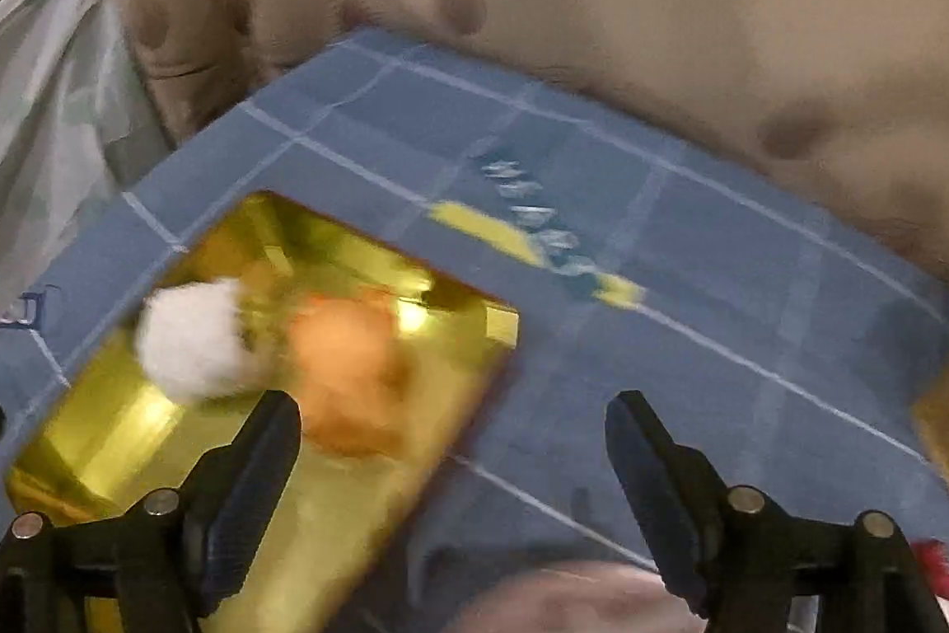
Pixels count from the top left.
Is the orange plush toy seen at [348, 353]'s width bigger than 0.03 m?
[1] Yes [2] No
1
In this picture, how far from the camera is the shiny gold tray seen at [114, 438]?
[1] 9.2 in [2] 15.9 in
1
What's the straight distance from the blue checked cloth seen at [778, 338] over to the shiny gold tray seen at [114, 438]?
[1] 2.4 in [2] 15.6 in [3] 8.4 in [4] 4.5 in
2
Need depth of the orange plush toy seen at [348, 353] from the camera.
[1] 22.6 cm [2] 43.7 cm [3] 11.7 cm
1
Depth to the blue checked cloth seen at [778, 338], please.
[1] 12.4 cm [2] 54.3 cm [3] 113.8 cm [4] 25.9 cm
4
